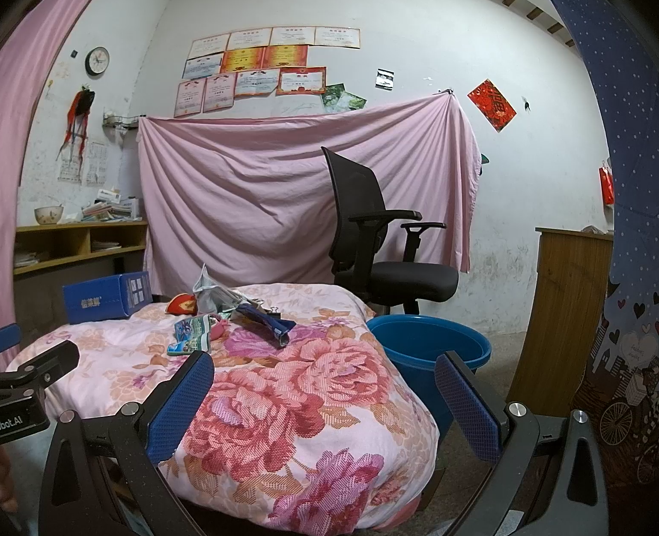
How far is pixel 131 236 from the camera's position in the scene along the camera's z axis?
1.16 m

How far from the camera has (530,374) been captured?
654 mm

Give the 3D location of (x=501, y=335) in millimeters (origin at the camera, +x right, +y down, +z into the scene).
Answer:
(1203, 458, 1512)

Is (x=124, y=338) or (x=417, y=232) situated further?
(x=417, y=232)

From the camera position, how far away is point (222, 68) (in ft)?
3.90

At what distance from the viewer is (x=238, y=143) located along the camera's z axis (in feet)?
4.00

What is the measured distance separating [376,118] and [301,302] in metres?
1.18

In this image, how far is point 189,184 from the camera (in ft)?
3.96

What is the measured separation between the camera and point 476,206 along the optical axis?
54.53 inches

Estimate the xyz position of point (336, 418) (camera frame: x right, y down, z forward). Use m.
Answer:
(0.006, 0.123, 0.190)

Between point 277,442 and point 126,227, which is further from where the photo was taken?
point 126,227

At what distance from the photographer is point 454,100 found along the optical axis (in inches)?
48.22

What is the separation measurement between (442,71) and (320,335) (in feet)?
5.94

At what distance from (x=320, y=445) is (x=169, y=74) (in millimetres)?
2042

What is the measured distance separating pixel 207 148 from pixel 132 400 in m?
1.37

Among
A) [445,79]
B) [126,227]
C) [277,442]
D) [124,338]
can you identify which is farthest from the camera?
[445,79]

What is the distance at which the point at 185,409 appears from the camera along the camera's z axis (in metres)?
0.07

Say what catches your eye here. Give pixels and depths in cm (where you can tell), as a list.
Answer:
- wooden cabinet (569, 316)
- blue bucket (427, 346): 58.9 cm
- dark wrapper (267, 321): 32.8 cm
- box (104, 303): 32.8 cm
- black office chair (376, 247): 80.6 cm
